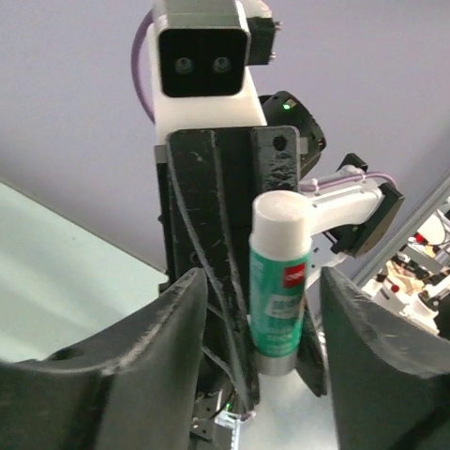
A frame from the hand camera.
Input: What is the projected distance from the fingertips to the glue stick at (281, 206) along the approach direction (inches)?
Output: 0.3
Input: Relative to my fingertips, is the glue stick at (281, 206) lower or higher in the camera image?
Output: higher
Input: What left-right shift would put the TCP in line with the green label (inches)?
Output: 0.2 to the right
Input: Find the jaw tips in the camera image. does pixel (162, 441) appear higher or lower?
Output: lower
